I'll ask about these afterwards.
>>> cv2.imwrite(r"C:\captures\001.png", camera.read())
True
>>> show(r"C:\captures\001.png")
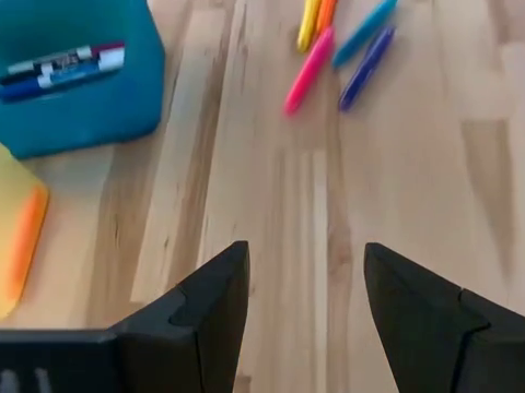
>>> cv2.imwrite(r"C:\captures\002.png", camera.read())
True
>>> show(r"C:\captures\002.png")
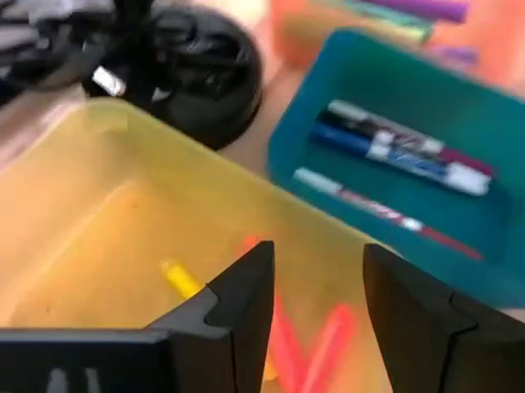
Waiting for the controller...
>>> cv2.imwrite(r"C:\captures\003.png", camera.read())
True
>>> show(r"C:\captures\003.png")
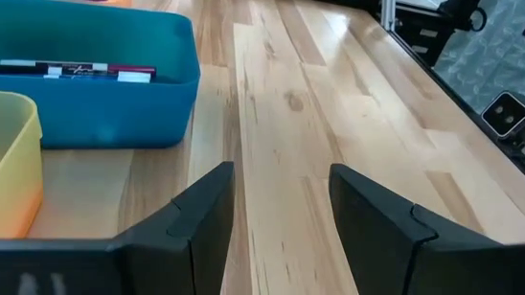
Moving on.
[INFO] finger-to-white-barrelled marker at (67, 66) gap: 28 centimeters
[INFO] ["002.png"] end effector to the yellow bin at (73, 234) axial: 9 centimeters
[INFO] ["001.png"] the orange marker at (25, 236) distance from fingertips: 25 centimeters
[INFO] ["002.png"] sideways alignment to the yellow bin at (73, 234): left 14 centimeters
